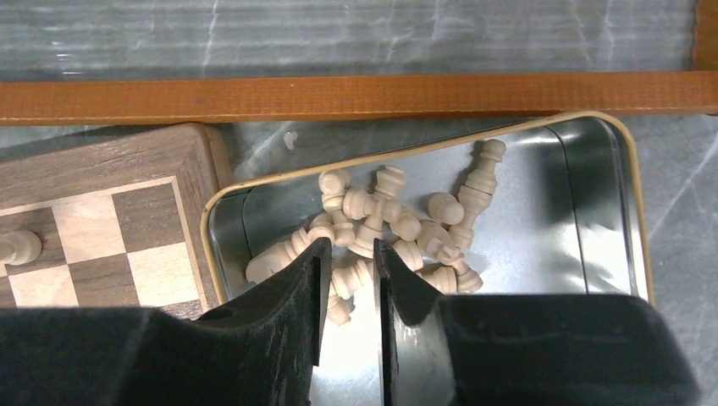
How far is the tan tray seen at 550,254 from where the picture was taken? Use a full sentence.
Seen from the camera, the tan tray seen at 550,254 lies at a depth of 20.8 centimetres.
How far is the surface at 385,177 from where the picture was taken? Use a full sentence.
Seen from the camera, the surface at 385,177 lies at a depth of 18.6 centimetres.
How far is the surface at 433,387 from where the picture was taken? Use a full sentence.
Seen from the camera, the surface at 433,387 lies at a depth of 4.5 centimetres.
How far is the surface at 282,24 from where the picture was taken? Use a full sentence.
Seen from the camera, the surface at 282,24 lies at a depth of 19.7 centimetres.
